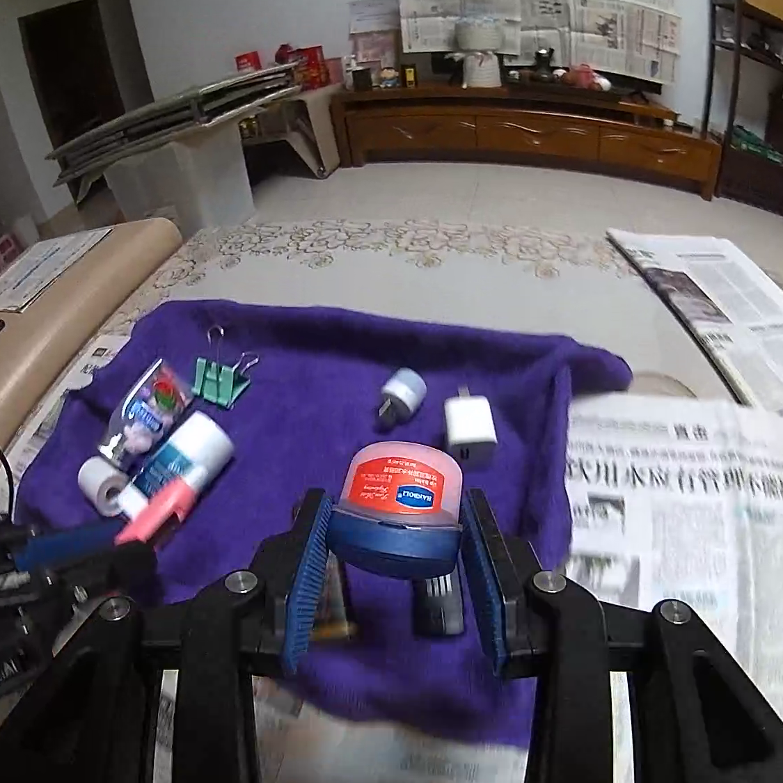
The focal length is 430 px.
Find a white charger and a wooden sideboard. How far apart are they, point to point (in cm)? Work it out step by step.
White charger: pixel (469, 421), depth: about 21.8 cm
Wooden sideboard: pixel (546, 126), depth: about 149.0 cm
Difference in the image plane: about 130.2 cm
Depth difference = 149.0 - 21.8 = 127.2 cm
Distance = sqrt(difference in the image plane^2 + depth difference^2) = sqrt(130.2^2 + 127.2^2) = 182.0 cm
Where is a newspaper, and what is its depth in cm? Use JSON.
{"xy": [724, 323], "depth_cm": 28.6}
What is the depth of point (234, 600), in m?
0.07
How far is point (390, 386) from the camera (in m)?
0.25
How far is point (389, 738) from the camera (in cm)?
14.1
